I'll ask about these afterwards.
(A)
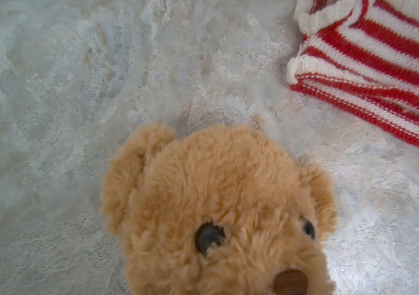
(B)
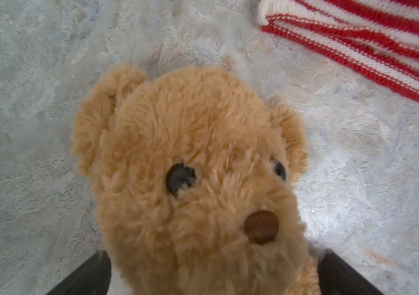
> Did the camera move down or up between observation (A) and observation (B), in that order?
Down.
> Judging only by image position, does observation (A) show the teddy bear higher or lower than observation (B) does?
Lower.
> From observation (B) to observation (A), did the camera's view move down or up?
Up.
